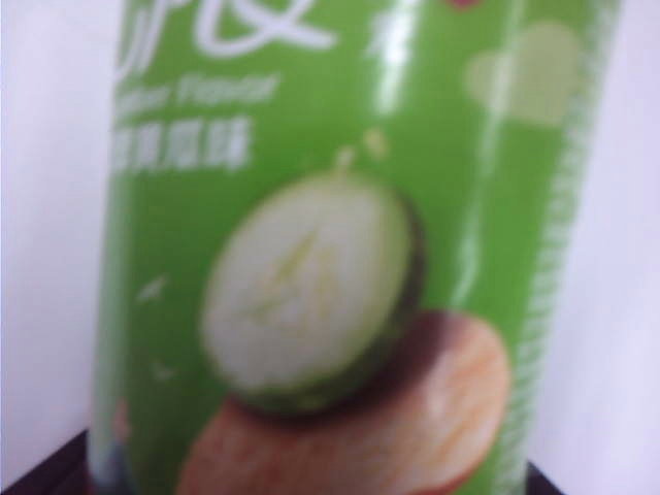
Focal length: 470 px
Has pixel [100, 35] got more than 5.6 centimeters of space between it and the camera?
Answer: Yes.
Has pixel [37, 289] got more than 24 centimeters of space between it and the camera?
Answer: No.
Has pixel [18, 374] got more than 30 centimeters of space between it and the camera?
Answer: No.
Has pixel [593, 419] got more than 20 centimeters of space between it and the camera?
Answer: No.
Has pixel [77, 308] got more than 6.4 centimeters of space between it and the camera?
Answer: Yes.
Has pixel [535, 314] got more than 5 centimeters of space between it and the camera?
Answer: Yes.
